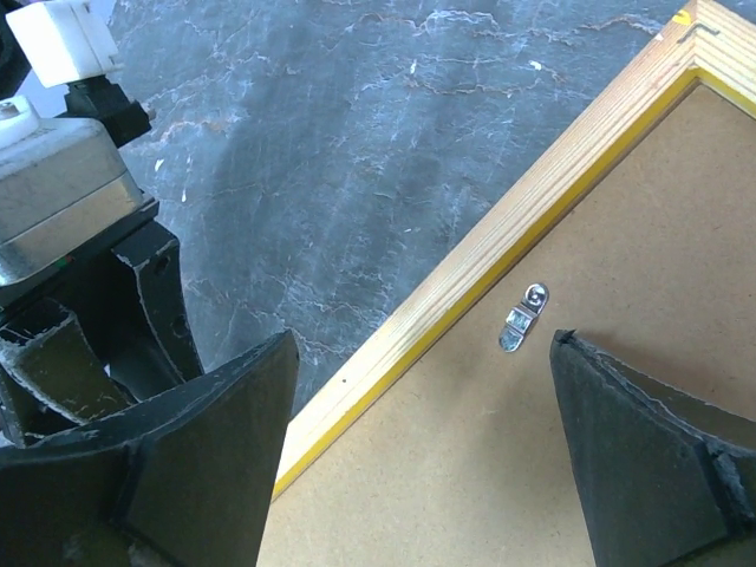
The small metal clip, left of the hand or right of it?
Answer:
Right
The brown board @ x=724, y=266, left of the hand or right of it?
Answer:
Right
Project the fingertip-to-brown board vector onto the approach axis: how long is it?
Answer:
About 12 mm
How far away along the pointing direction is the small metal clip from the gripper fingertips?
Answer:
About 16 mm
